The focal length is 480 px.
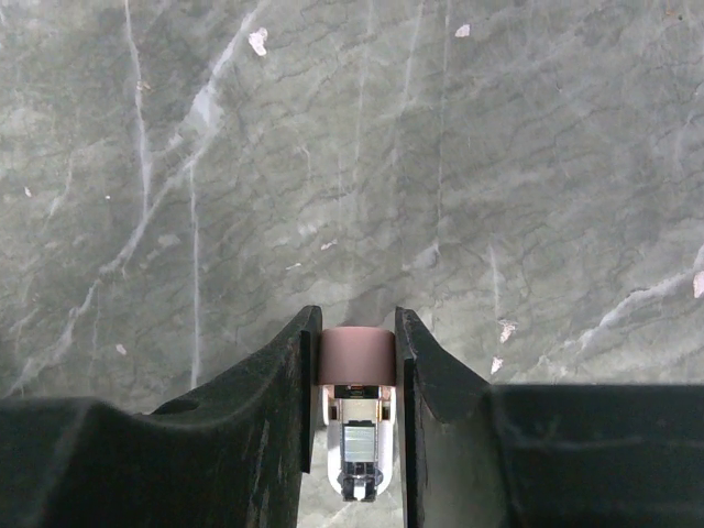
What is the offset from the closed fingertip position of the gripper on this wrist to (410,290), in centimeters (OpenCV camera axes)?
(2.1, -0.7, 4.4)

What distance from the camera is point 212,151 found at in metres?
0.192

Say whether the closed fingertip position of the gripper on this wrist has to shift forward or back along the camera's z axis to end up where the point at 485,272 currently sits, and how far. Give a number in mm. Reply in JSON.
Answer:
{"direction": "forward", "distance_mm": 39}

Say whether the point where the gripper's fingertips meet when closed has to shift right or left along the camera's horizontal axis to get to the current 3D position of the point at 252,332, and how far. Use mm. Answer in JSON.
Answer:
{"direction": "left", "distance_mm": 45}

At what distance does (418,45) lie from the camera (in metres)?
0.175

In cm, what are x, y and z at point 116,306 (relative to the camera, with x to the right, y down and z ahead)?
(-10.1, 1.8, 21.0)

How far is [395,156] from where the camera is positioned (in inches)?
7.23

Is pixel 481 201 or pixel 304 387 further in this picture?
pixel 481 201

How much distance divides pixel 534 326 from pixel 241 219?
12.6 cm

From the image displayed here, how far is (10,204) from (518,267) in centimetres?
21.2

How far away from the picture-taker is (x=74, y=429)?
0.035 meters

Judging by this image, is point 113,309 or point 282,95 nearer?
point 282,95

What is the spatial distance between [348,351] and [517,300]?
0.077 metres

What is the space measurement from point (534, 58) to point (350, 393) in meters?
0.139

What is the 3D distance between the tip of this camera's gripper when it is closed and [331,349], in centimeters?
1.5

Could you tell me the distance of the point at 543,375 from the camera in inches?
7.59

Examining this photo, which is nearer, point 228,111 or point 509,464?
point 509,464

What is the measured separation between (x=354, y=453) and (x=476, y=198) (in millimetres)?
111

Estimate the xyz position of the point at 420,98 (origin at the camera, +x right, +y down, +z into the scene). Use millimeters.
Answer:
(26, -62, 178)

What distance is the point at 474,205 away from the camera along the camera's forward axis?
0.184 meters

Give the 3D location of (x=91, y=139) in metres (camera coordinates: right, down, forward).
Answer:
(-0.105, -0.050, 0.197)

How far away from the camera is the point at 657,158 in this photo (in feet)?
0.564

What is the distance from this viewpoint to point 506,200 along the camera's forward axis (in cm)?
18.2

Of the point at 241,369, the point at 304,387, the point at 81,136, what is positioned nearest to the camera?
the point at 241,369

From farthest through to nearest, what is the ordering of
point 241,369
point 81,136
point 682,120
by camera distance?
point 81,136 → point 682,120 → point 241,369

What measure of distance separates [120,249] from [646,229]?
0.212 m

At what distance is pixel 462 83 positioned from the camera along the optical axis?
17.5 cm
